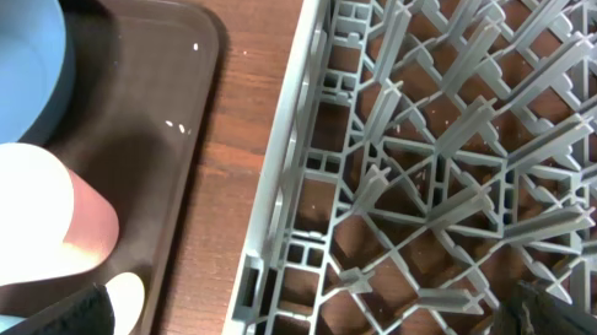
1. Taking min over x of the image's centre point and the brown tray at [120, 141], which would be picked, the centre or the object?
The object.
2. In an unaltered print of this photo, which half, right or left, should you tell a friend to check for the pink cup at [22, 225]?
Left.
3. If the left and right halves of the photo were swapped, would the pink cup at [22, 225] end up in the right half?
Yes.
